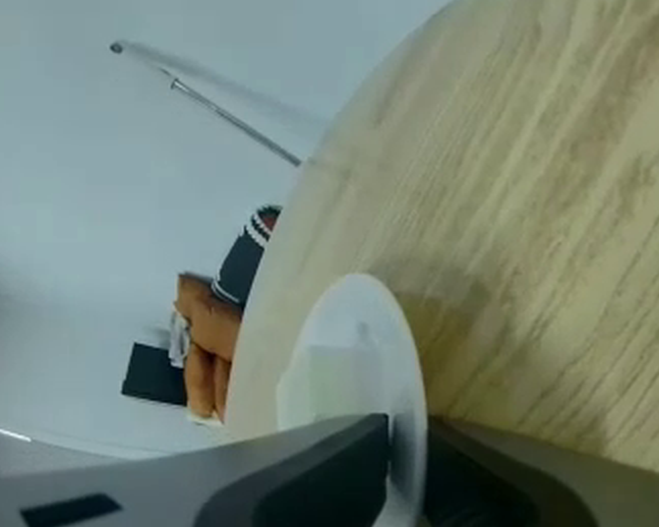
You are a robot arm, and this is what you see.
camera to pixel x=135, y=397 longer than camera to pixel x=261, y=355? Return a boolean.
True
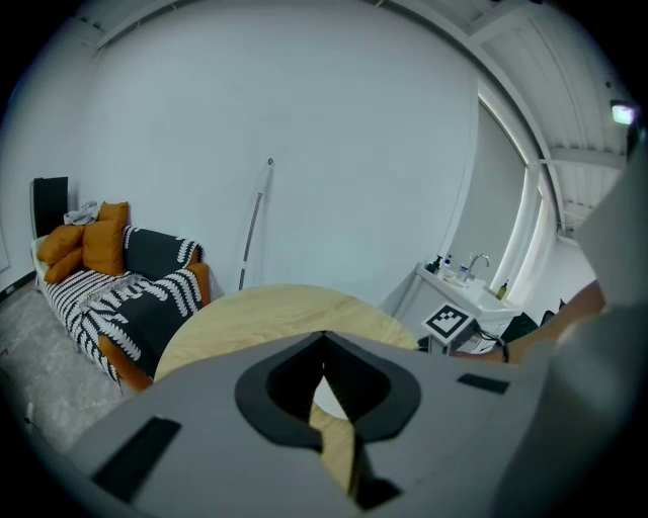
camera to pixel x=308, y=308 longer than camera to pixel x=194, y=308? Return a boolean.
False
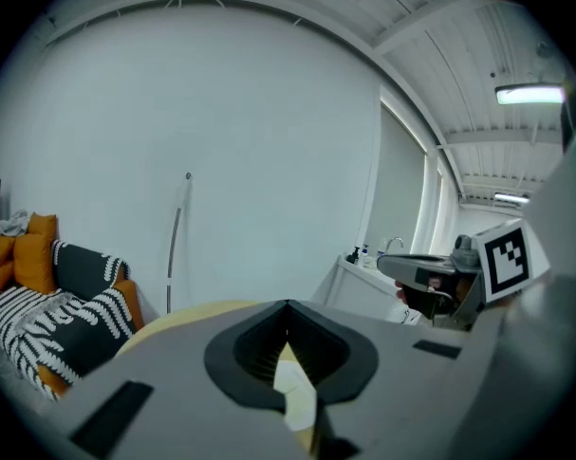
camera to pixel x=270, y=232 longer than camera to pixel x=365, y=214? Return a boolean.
False
